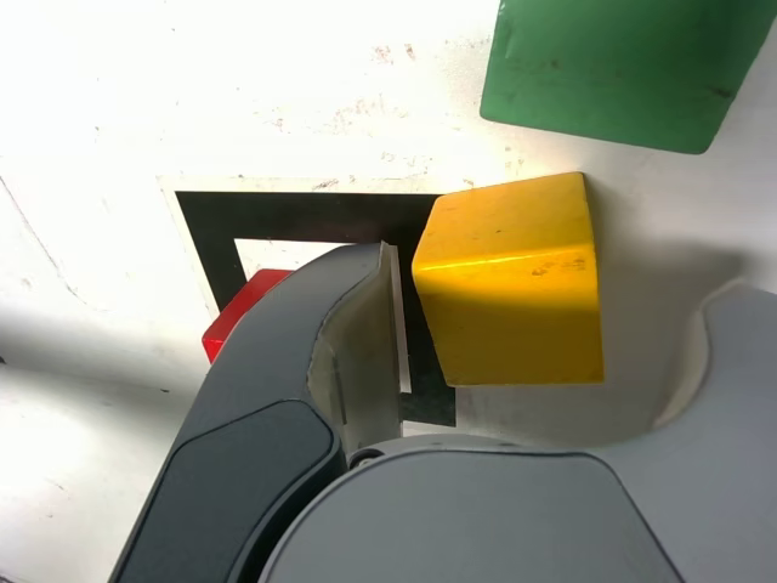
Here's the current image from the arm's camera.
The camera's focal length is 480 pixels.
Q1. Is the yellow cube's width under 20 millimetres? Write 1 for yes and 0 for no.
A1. 0

